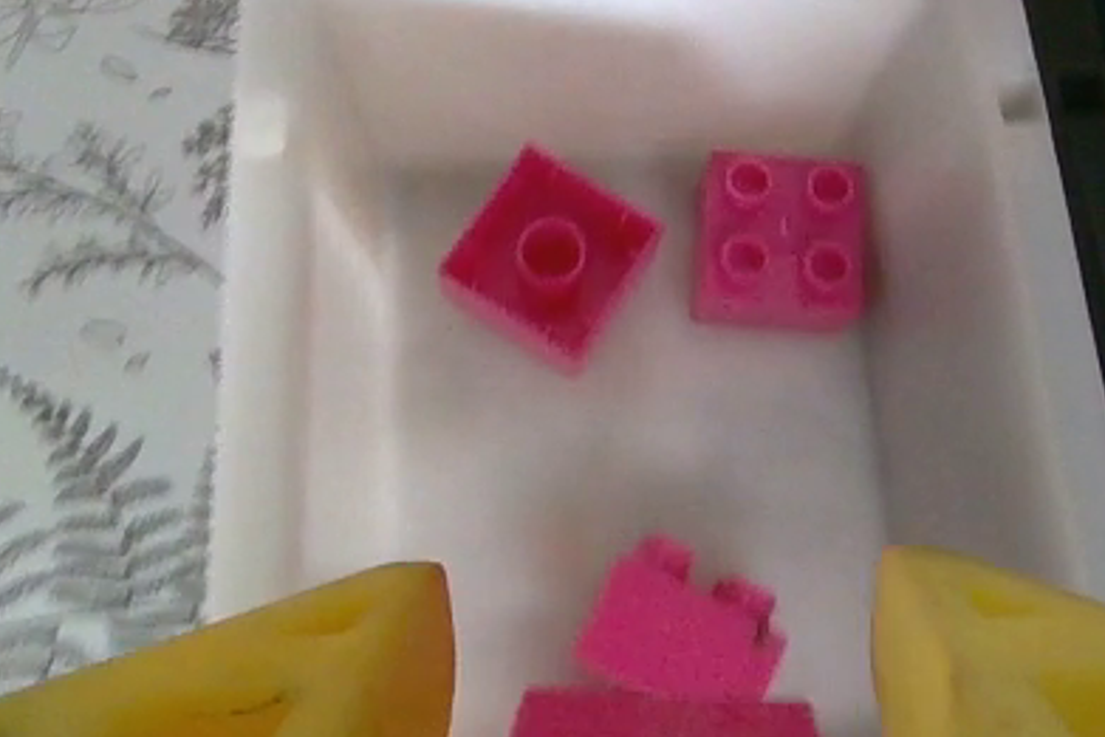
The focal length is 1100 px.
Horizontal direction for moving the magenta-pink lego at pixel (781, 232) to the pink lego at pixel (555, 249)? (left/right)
Left.

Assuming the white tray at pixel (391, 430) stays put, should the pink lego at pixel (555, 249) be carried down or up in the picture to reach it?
Down.

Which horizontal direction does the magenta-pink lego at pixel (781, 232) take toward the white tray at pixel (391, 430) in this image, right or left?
Left.

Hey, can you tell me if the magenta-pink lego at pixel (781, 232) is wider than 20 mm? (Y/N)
Y.

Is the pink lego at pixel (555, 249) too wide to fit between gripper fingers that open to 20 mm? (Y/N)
Y.

